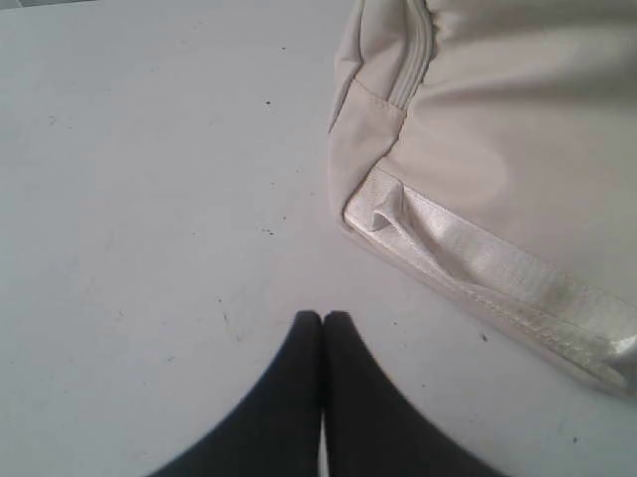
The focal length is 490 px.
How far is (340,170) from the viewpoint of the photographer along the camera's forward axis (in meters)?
0.361

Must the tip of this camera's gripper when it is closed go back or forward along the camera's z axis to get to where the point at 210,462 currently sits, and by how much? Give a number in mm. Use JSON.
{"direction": "back", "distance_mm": 59}

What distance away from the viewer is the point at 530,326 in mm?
242

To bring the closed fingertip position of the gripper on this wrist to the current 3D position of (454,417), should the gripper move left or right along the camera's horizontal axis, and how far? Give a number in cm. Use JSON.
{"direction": "right", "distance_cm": 6.2}

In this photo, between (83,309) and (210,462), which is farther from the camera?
(83,309)

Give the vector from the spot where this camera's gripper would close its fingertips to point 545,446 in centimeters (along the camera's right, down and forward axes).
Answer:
(9.8, 6.9, 9.7)

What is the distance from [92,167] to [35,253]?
9.2 centimetres

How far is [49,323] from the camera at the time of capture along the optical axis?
29.0cm

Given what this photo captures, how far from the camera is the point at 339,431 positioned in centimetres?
7.1

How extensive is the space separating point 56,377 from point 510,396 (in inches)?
9.13

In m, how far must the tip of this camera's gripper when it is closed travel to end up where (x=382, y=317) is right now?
0.156

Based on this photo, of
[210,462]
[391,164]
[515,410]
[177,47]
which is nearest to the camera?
[210,462]

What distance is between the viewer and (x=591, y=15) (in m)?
0.191

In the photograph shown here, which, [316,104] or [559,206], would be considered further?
[316,104]

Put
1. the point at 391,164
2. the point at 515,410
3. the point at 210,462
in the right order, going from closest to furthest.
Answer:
the point at 210,462, the point at 515,410, the point at 391,164

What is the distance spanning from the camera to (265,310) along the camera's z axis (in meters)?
0.282

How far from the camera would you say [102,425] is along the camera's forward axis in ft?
0.798

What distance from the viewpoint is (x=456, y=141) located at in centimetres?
27.3

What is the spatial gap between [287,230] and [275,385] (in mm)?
245

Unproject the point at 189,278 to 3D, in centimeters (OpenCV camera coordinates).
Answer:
(-7.9, 3.9, 30.5)

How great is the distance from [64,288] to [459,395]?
0.240m

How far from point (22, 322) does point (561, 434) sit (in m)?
0.293

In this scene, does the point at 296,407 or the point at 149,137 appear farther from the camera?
the point at 149,137

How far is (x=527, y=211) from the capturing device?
245 mm

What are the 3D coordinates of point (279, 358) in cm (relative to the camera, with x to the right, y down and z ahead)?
(-0.7, 2.7, 9.3)

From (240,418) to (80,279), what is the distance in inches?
10.88

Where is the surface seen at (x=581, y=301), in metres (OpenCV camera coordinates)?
(0.123, 0.040, 0.230)
